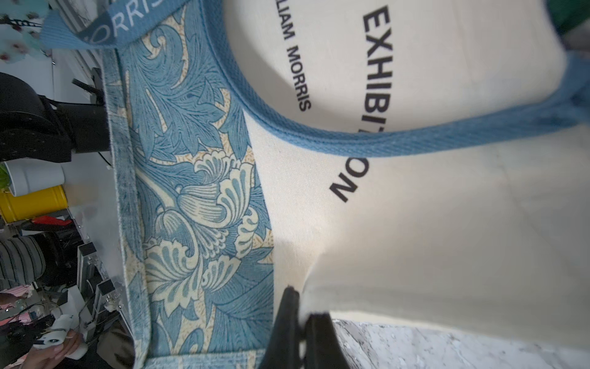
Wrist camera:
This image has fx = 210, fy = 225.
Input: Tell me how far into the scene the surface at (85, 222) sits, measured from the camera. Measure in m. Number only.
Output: 0.575
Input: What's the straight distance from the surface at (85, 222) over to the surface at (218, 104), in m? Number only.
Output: 0.695
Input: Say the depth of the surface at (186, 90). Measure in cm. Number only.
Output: 16.8
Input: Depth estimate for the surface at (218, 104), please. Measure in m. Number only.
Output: 0.156
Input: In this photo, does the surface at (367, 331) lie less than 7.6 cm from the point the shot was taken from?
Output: Nope.
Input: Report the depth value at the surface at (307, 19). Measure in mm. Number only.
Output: 113
